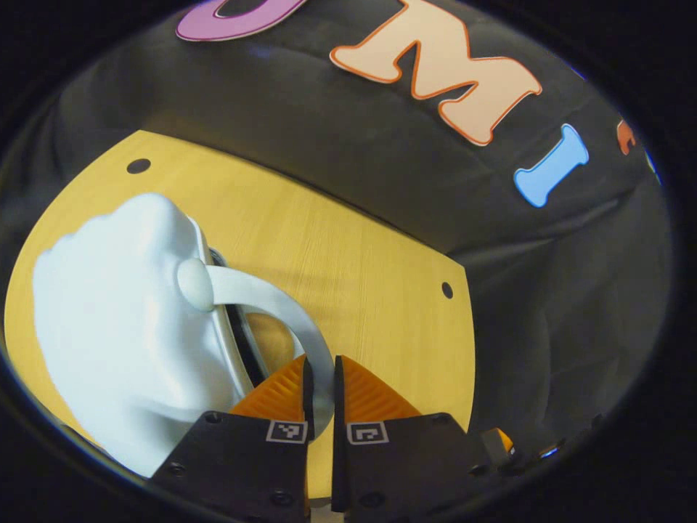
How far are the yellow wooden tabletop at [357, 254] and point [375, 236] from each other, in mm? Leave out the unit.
93

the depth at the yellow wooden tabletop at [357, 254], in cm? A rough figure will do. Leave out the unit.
49

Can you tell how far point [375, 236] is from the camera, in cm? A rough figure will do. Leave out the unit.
55

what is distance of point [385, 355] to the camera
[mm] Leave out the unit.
402

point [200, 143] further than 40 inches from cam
no

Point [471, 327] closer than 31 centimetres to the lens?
no

